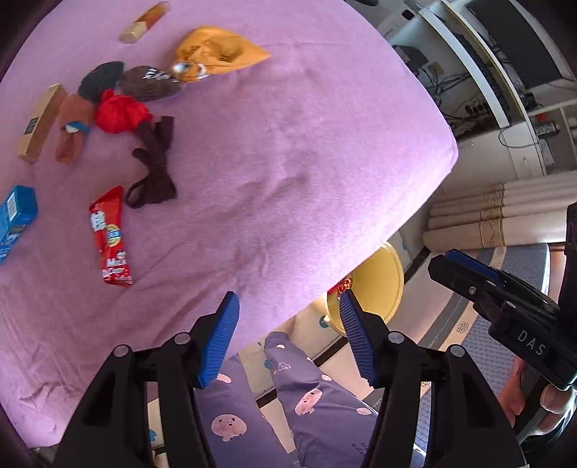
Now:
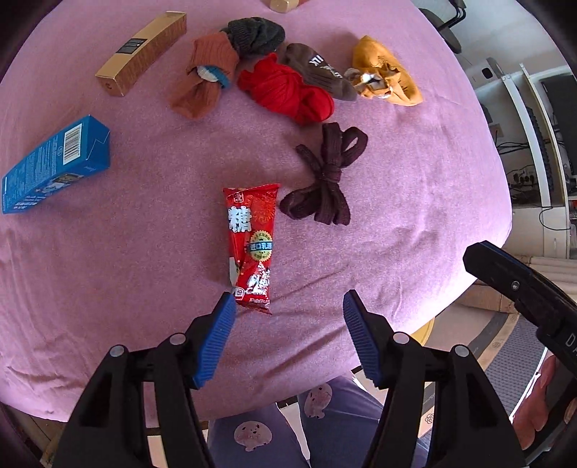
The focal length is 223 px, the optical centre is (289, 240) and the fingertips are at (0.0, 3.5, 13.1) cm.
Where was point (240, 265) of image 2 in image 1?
[102, 253]
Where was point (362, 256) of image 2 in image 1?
[206, 221]
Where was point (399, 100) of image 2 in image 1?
[224, 68]
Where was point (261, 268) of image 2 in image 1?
[115, 252]
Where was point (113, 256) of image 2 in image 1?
[48, 274]
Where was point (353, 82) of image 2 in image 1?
[174, 76]
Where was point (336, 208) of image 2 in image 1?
[156, 188]
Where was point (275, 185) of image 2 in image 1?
[116, 188]
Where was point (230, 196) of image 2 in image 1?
[90, 207]
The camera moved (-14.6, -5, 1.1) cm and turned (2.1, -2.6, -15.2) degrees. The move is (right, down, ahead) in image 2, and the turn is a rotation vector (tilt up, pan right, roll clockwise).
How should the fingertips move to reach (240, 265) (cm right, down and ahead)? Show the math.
In image 1: (102, 253)
Lens distortion: too large to triangulate
Depth by eye ≈ 16.7 cm
Right of the camera ≈ -3.8 cm
Down from the camera ≈ 2.0 cm
Offset = (right, down, depth) - fingertips = (-3.8, 2.0, 16.7) - (0.0, 3.5, 13.1) = (-3.8, -1.5, 3.6) cm
Between the fingers? no
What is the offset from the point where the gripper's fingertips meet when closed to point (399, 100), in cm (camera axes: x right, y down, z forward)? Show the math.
In image 1: (224, 68)
Lens distortion: too large to triangulate
Depth by eye ≈ 19.8 cm
Right of the camera ≈ 12.9 cm
Down from the camera ≈ -16.4 cm
Offset = (right, down, depth) - fingertips = (12.9, -16.4, 19.8) - (0.0, 3.5, 13.1) = (12.9, -19.9, 6.7) cm
Between the fingers? no
